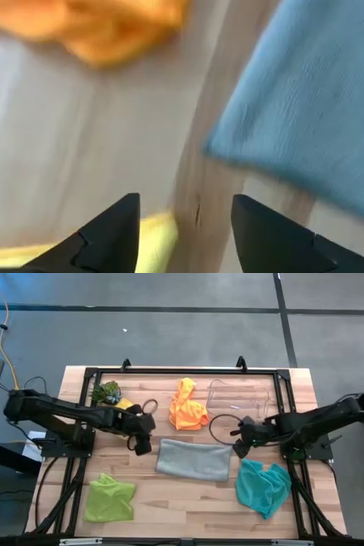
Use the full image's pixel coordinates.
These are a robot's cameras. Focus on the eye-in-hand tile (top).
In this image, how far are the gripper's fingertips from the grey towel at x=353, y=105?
The grey towel at x=353, y=105 is located 15.6 cm from the end effector's fingertips.
